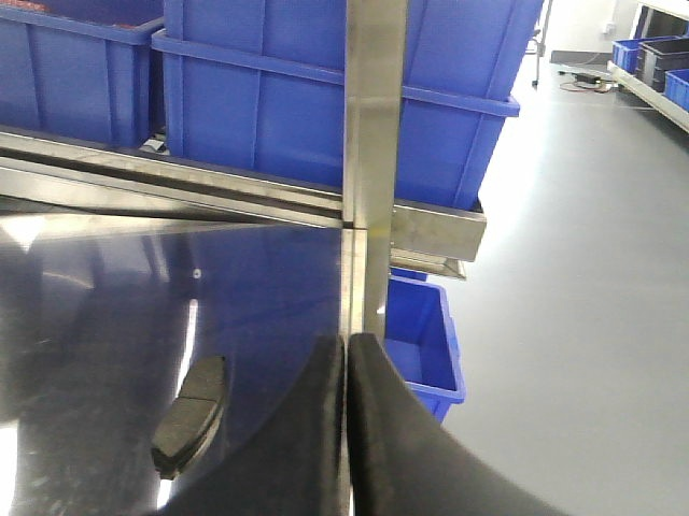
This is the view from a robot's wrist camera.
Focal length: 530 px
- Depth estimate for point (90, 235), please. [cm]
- Roughly 61.3cm from the viewpoint.
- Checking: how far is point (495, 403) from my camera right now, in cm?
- Roughly 148.5cm.
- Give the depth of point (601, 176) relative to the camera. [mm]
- It's about 2886mm away.
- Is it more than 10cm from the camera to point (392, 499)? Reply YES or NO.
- NO.
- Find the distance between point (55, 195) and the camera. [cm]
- About 67.2cm from the camera.
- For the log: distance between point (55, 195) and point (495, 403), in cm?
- They're about 123.9cm apart.
